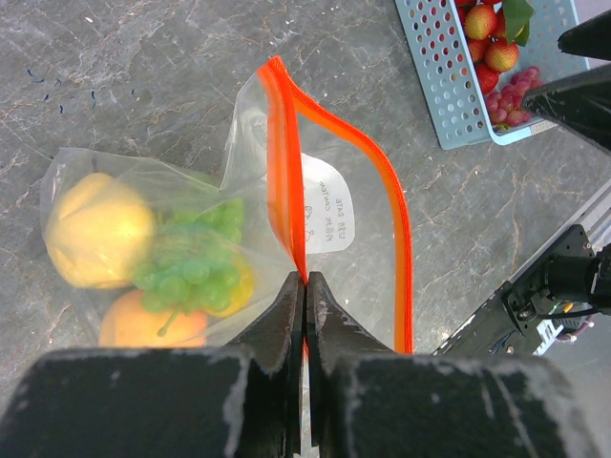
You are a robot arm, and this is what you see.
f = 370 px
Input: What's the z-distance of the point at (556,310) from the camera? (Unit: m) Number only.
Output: 0.544
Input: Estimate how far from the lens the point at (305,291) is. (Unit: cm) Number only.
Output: 12.1
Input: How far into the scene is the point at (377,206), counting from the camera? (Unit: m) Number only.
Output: 0.428
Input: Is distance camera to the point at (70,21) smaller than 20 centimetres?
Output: no
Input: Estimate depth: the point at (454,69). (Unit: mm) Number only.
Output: 402
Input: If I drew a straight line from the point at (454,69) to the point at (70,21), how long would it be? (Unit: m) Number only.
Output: 0.371
